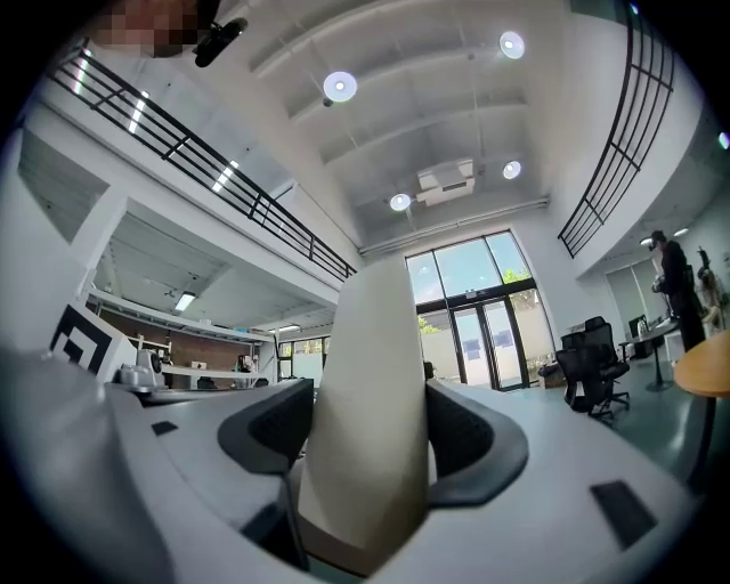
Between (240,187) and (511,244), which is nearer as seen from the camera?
(240,187)

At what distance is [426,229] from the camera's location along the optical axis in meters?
5.04

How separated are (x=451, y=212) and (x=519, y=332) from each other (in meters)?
4.25

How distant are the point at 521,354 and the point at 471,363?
142.4 cm

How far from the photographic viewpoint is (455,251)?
523.1cm

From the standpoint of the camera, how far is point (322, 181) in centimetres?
425.9

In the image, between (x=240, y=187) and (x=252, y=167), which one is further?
(x=252, y=167)

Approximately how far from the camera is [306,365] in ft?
20.03

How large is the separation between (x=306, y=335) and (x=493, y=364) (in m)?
6.32

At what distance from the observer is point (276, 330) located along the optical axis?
2067mm

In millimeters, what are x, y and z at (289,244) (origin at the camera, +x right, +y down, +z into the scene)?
(-1358, -893, 2743)

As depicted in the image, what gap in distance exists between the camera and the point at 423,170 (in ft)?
12.38

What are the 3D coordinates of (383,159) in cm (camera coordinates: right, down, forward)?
(44.9, -388.8, 409.4)

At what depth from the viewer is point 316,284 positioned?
293.3 cm

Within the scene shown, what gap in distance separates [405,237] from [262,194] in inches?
164.88

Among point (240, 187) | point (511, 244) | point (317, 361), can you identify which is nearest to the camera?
point (240, 187)

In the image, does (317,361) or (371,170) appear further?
(317,361)

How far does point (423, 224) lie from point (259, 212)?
4934 millimetres

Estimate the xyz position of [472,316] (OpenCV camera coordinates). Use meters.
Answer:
(2.976, 0.572, 4.425)

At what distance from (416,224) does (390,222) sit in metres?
1.08

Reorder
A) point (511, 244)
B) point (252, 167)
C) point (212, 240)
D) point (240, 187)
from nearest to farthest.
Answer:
point (212, 240), point (240, 187), point (252, 167), point (511, 244)

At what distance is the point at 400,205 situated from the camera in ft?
14.31

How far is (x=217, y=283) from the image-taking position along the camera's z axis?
2.22 metres
